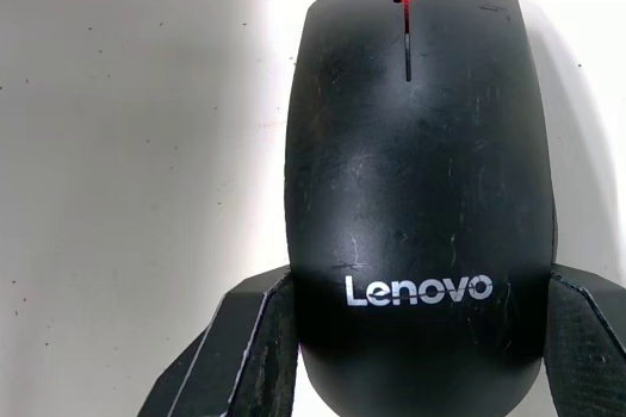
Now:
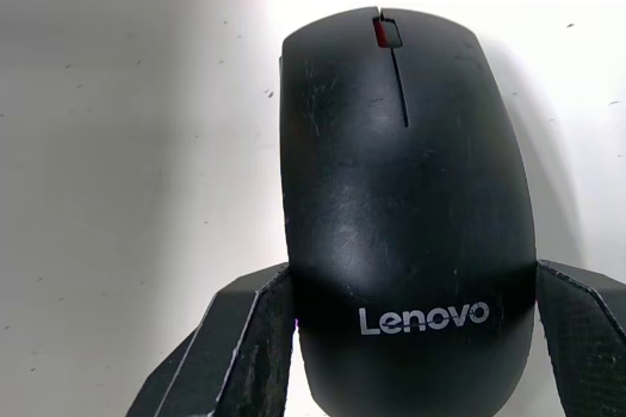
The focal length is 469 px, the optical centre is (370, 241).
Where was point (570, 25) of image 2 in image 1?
out of view
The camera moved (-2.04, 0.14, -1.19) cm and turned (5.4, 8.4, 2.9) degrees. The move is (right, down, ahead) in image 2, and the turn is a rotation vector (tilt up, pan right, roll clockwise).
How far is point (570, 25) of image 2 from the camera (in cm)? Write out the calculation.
Same point in image 1: out of view, so can't triangulate
Depth: about 15.7 cm
